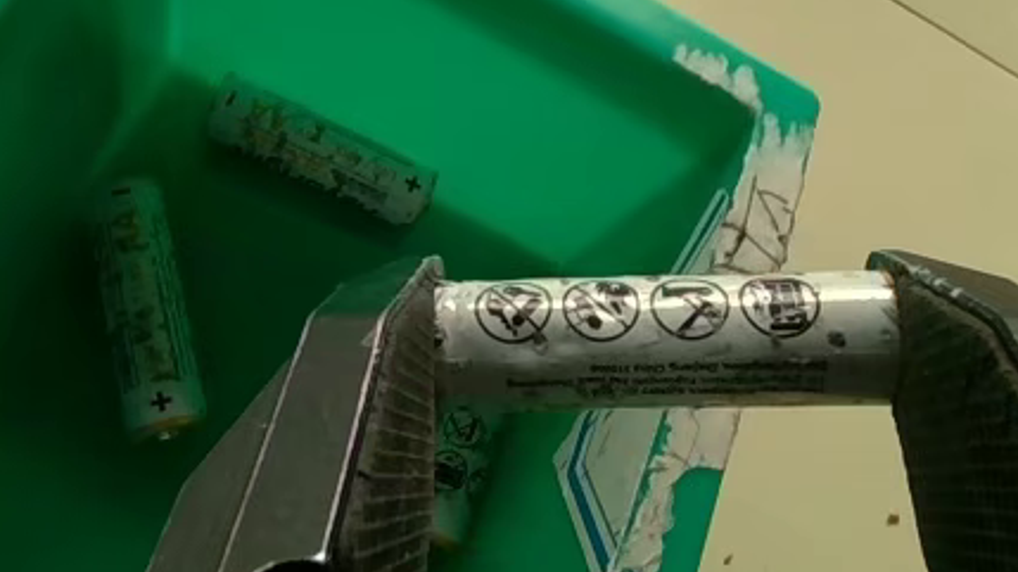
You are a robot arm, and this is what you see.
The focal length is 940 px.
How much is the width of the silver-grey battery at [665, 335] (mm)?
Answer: 13 mm
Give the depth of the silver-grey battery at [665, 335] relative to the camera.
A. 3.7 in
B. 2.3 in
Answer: A.
